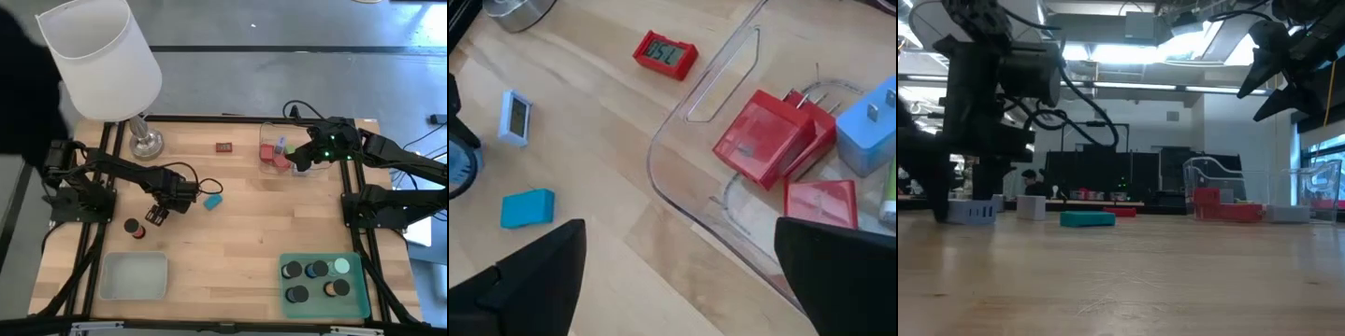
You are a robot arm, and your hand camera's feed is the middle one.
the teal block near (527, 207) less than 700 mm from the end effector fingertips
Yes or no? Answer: Yes.
